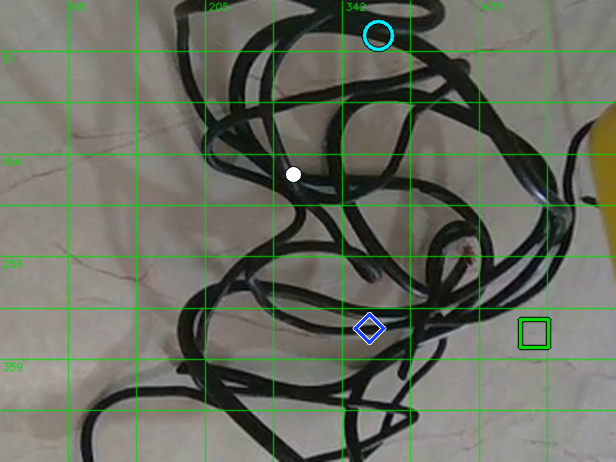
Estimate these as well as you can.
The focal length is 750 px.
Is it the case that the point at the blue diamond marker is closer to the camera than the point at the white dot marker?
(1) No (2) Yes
1
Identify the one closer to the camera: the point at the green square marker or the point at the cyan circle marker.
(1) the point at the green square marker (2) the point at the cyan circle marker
2
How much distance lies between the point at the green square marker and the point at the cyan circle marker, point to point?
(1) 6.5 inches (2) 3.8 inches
2
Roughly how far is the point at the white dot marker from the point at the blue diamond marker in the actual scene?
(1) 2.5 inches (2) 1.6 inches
2
